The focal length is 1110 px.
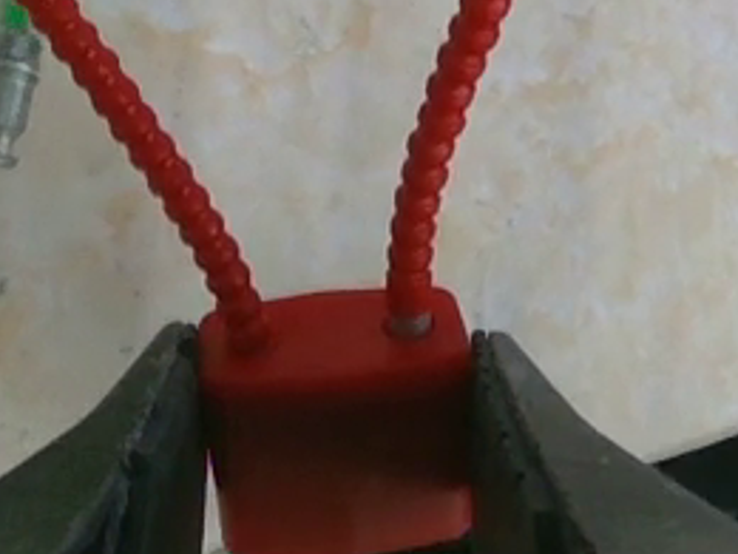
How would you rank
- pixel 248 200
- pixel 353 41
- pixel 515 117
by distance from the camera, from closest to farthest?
pixel 248 200 < pixel 353 41 < pixel 515 117

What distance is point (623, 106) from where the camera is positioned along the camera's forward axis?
0.491 m

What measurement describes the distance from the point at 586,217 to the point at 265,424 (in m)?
0.357

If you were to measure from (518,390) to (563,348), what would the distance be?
349mm

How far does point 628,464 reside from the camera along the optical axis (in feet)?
0.324

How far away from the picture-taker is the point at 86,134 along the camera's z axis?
0.288 meters

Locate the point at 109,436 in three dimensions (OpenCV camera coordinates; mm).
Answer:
(-24, 15, 104)

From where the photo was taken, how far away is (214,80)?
1.047 ft

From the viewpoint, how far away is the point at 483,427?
124 millimetres

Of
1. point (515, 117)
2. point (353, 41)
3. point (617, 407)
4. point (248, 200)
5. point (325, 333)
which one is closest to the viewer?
point (325, 333)

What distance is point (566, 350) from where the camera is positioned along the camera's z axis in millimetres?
463

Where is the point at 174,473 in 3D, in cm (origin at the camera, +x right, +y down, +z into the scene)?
(-1.9, 1.9, 10.8)

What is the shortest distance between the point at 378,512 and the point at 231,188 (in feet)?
0.641

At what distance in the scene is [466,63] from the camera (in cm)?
11.4

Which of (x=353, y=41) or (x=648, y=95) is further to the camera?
(x=648, y=95)

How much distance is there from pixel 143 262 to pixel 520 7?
0.665 feet

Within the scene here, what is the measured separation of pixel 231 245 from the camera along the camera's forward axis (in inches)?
5.00

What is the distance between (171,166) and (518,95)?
32.6cm

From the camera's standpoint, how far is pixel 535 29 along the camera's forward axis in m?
0.439

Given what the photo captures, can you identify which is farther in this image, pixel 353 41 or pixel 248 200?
pixel 353 41

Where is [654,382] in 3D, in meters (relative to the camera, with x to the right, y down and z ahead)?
(0.131, 0.048, 0.518)

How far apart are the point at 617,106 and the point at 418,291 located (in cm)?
37.8

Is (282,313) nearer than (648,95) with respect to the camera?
Yes
